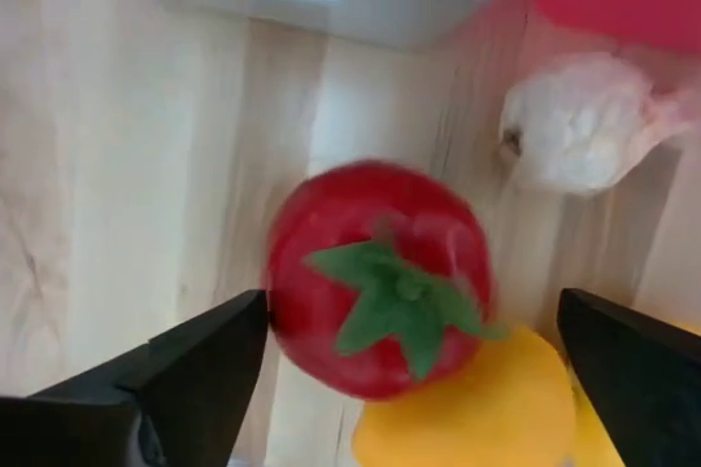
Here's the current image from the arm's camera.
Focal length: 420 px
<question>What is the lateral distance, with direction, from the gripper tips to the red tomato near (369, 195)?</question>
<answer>Left 0.5 in.</answer>
